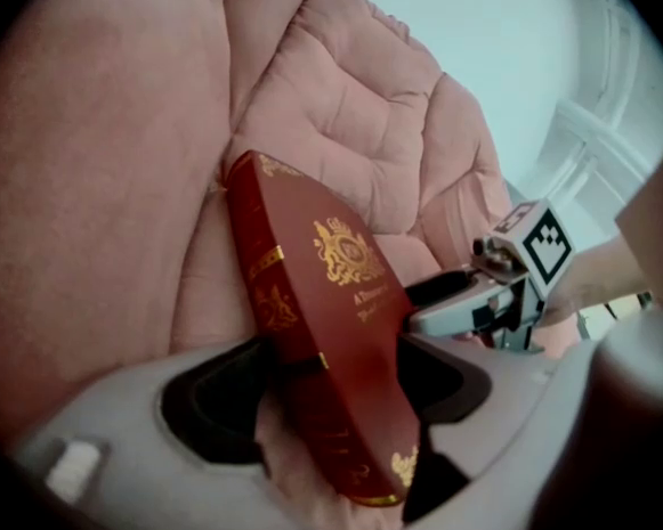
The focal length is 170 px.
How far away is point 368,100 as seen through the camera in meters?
0.233

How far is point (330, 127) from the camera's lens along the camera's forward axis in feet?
0.736

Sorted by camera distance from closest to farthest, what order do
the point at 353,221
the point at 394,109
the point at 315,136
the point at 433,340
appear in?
the point at 433,340
the point at 353,221
the point at 315,136
the point at 394,109

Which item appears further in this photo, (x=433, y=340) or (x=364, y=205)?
(x=364, y=205)

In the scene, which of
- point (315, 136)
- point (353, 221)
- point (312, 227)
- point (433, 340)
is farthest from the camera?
point (315, 136)

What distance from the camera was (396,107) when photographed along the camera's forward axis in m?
0.263

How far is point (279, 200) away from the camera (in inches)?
4.18

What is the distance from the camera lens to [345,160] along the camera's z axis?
0.821 ft

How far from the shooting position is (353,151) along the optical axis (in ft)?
0.880

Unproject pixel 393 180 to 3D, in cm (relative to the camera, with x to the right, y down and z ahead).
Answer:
(11.7, -15.7, 29.0)

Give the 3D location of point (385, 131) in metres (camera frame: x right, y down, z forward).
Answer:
(0.104, -0.251, 0.264)

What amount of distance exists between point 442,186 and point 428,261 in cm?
17.9

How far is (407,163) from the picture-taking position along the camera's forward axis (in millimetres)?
295

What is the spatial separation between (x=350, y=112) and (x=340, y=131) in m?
0.040

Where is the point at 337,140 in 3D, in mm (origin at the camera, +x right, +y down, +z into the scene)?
(11, -209, 247)

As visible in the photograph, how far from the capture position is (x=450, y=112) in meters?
0.273

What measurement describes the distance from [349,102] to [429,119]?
23.3 cm

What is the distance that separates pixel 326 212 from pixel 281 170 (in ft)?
0.161

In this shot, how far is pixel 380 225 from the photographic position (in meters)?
0.302

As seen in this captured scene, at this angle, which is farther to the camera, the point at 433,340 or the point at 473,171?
the point at 473,171

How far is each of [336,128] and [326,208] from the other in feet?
0.658

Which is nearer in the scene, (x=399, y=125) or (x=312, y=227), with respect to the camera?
(x=312, y=227)

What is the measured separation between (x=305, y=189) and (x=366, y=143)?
230mm
